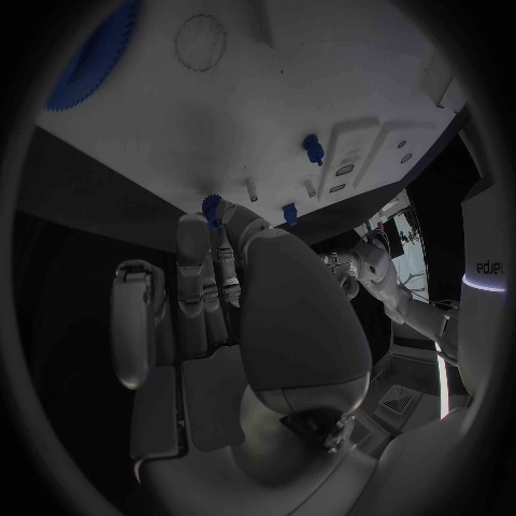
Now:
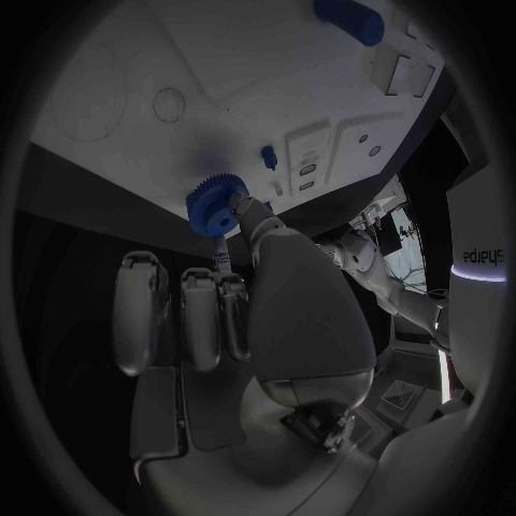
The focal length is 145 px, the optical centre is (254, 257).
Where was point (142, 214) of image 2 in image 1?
[141, 210]
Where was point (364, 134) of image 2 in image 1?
[404, 140]
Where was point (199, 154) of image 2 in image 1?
[229, 129]
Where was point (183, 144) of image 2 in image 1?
[209, 110]
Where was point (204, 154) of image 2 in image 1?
[236, 130]
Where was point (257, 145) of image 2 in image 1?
[301, 132]
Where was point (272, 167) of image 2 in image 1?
[318, 161]
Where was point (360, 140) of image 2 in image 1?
[399, 145]
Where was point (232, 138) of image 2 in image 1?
[276, 114]
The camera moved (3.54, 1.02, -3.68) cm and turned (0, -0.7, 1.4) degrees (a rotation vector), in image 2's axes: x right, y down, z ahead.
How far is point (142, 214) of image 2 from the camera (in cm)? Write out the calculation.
Match in image 1: (141, 210)
Lens distortion: too large to triangulate
Estimated depth ≈ 15.3 cm
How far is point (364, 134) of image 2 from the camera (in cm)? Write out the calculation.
Match in image 1: (404, 140)
Lens distortion: too large to triangulate
Estimated depth ≈ 12.9 cm
